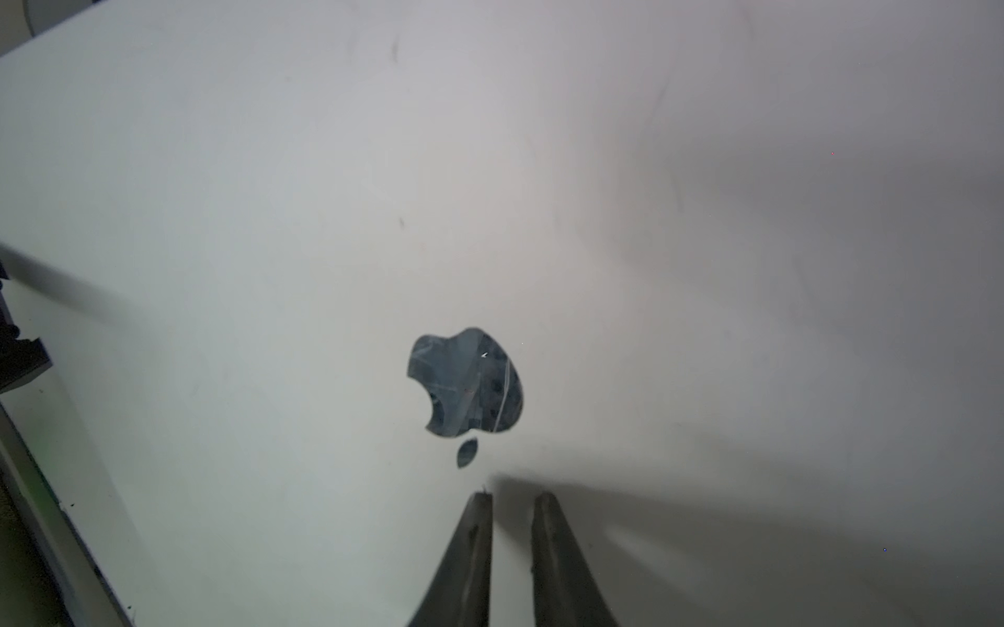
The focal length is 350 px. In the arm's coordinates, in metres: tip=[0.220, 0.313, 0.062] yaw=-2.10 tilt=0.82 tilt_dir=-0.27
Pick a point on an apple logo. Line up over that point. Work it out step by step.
Apple logo: pixel (461, 367)
Where the gripper would land: (516, 505)
Error right in the image ~ -0.013 m
Error up in the image ~ 0.036 m
Image right, in the arm's axes = (cos(yaw), sin(yaw)) = (cos(-2.10), sin(-2.10)) = (-0.505, -0.863)
Image up, in the arm's axes = (-sin(yaw), cos(yaw)) = (0.863, -0.505)
Move = error right * image right + error up * image up = -0.013 * (-0.505, -0.863) + 0.036 * (0.863, -0.505) = (0.038, -0.007) m
Goal = tip + move = (0.220, 0.313) + (0.038, -0.007) = (0.258, 0.306) m
Length of the move = sqrt(0.038**2 + (-0.007)**2) = 0.039 m
Lined up already (within 0.02 m)? 0.039 >= 0.02, so no
